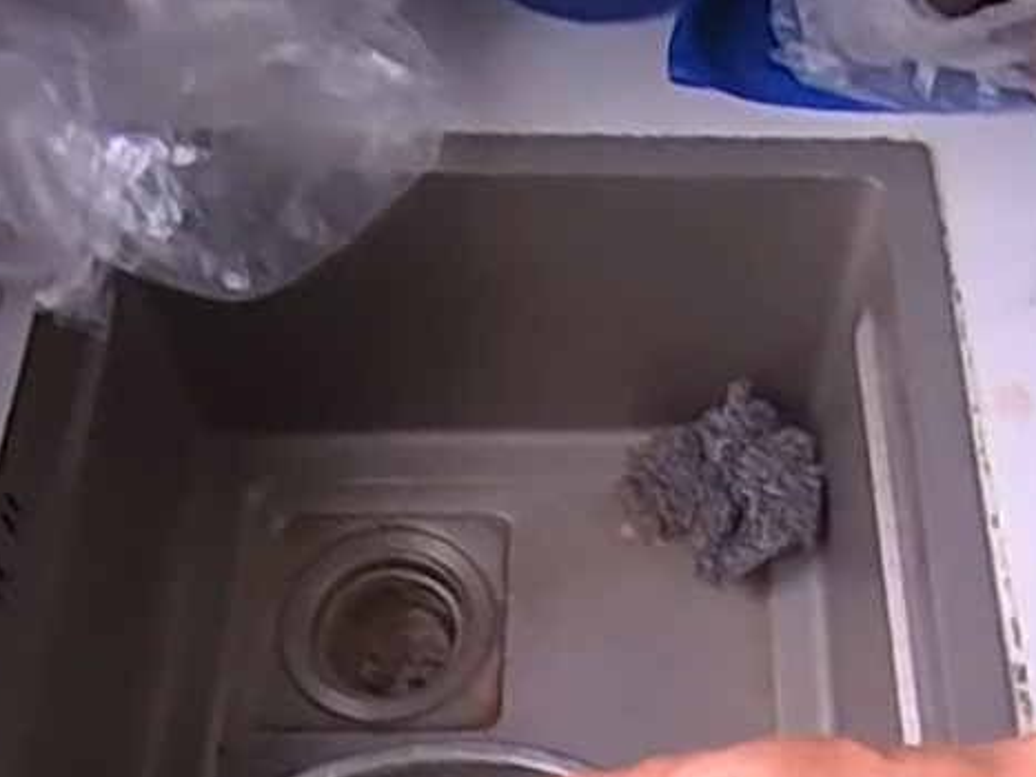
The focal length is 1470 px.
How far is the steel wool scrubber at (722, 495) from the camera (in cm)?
78.1
